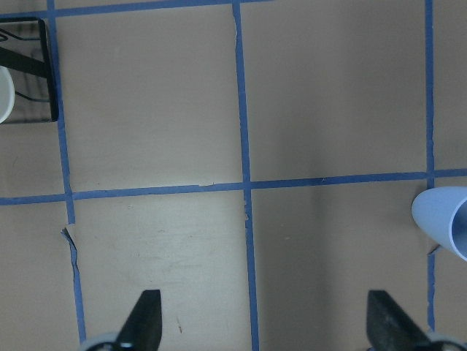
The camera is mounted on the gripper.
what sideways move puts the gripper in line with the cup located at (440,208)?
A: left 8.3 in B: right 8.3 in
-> B: right 8.3 in
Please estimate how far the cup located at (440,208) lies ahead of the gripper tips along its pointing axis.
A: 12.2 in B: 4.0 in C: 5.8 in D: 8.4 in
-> D: 8.4 in
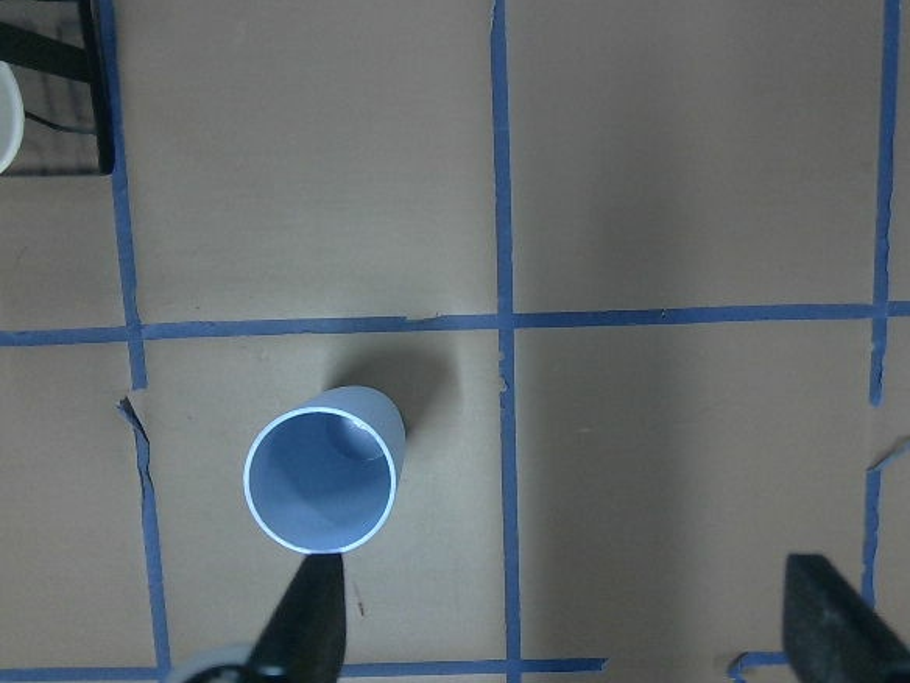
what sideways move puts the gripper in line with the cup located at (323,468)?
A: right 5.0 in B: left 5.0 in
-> B: left 5.0 in
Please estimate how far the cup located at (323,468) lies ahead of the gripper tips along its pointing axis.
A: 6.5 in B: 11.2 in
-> B: 11.2 in
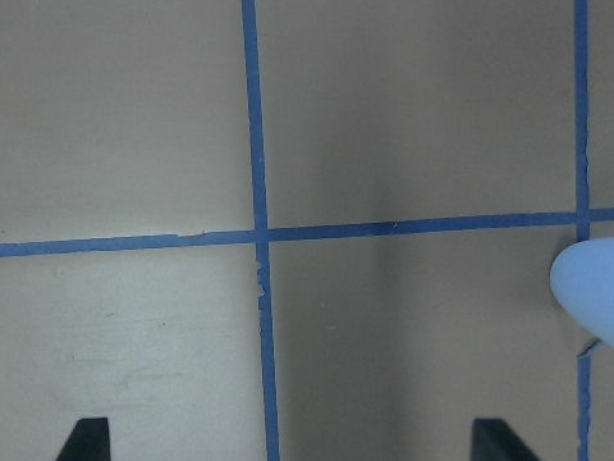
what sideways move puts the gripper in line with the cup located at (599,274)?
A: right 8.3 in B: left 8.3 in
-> A: right 8.3 in
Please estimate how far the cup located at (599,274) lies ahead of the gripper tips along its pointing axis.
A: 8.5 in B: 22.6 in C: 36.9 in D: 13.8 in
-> A: 8.5 in
